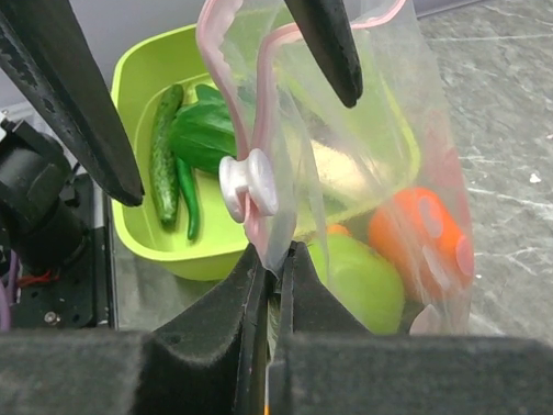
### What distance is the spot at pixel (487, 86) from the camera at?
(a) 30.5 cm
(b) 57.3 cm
(b)

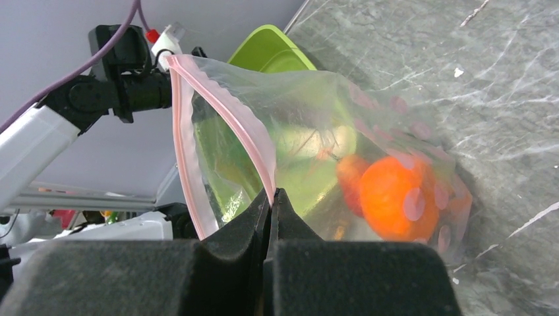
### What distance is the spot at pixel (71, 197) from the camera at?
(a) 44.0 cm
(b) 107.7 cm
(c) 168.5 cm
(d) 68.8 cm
(d)

